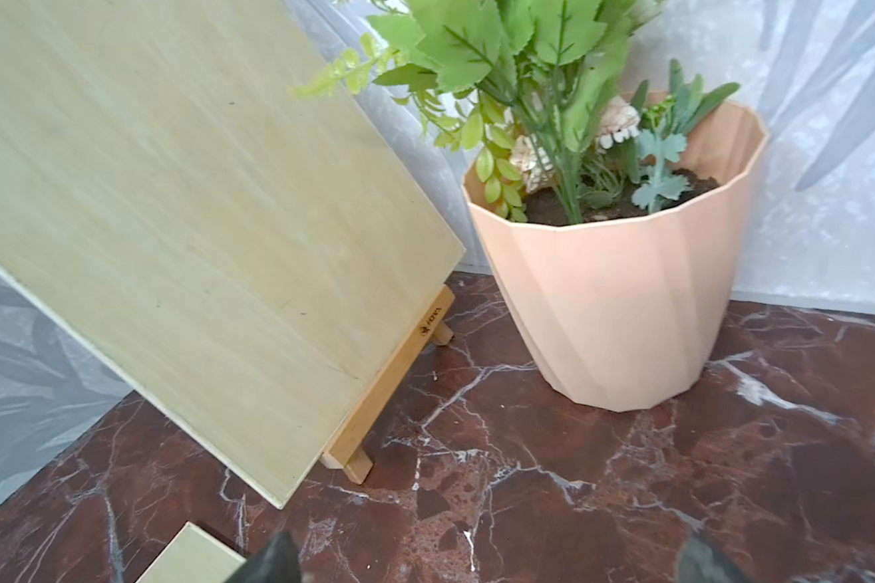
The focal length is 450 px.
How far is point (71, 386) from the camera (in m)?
0.567
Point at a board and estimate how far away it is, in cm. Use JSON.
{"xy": [203, 216], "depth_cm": 32.5}
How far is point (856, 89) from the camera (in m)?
0.329
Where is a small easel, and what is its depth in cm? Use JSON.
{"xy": [346, 457], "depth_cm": 34.5}
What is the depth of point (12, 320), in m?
0.516
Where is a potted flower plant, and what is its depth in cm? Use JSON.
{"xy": [607, 188], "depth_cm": 34.9}
